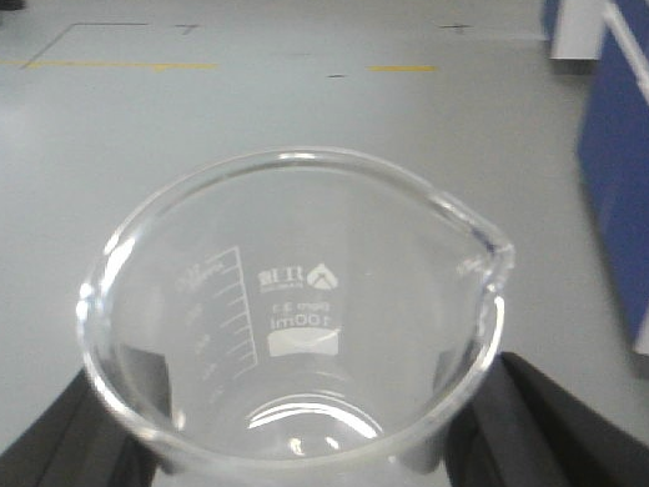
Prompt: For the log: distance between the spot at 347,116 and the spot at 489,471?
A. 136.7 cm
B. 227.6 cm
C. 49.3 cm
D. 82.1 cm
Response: B.

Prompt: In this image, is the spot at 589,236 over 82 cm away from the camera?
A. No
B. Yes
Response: B.

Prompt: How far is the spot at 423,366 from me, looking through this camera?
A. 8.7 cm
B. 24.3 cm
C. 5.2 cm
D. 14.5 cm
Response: D.

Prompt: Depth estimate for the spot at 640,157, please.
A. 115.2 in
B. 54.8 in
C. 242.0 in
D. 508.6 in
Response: B.

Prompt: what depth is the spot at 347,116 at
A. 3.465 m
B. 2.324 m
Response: B.

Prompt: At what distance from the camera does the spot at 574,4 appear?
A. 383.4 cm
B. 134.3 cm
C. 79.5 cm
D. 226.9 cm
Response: D.

